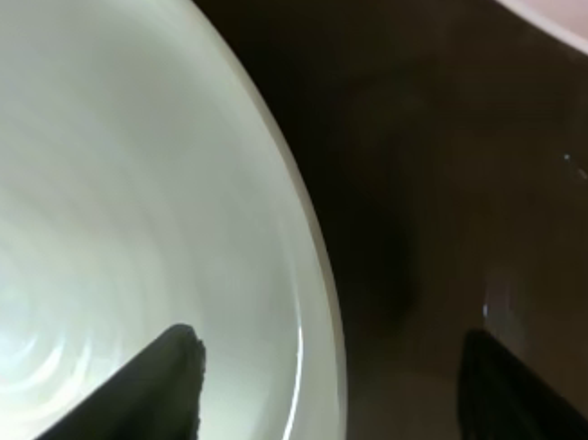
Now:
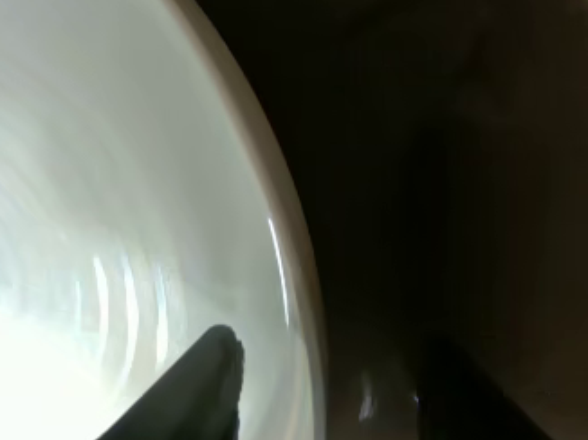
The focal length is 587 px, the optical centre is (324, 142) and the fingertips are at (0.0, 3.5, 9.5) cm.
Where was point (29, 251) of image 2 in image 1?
[44, 283]
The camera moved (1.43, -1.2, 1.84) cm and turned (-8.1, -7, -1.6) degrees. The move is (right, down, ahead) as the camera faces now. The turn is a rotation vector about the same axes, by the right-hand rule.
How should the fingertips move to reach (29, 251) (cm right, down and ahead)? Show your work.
In image 1: (44, 283)
Lens distortion: small
With the camera's turn undone = (44, 283) rotated by (8.1, 7, 1.6) degrees = (130, 187)
Shift in x = 130 − 29 = 101 px
Pixels from centre = 130 − 324 = -194 px
Depth = (focal length × move right − pixels from centre × move ahead) ÷ shift = (587 × 1.43 − (-194) × 1.84) ÷ 101 = (839.41 − (-356.96)) ÷ 101 = 1196.37 ÷ 101 = 11.8 cm
Right of the camera = (x − centre x) × depth ÷ focal length = (29 − 324) × 11.8 ÷ 587 = -5.9 cm
Down from the camera = (y − centre y) × depth ÷ focal length = (251 − 142) × 11.8 ÷ 587 = 2.2 cm
From the fingertips = (right, down, depth) − fingertips = (-5.9, 2.2, 11.8) − (0.0, 3.5, 9.5) = (-5.9, -1.3, 2.3) cm
Between the fingers? no
